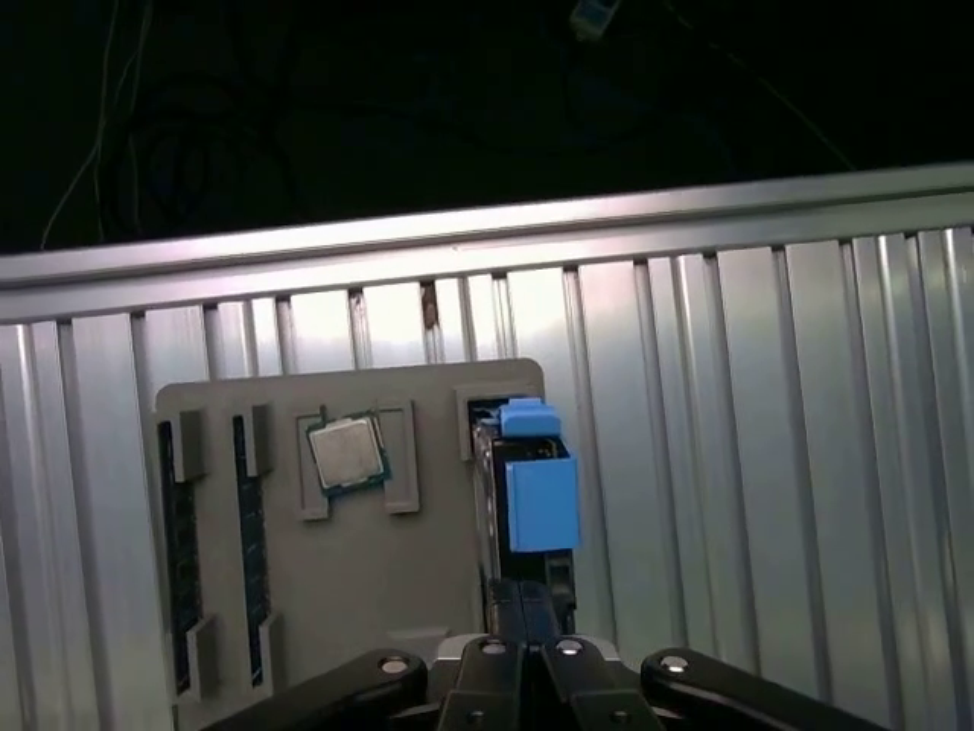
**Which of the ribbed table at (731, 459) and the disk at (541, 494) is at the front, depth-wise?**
disk

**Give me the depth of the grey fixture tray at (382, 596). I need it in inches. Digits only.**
12.7

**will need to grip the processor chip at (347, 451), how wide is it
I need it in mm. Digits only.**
34

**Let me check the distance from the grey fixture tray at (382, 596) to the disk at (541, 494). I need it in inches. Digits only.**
7.3

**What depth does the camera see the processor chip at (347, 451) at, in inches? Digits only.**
12.2

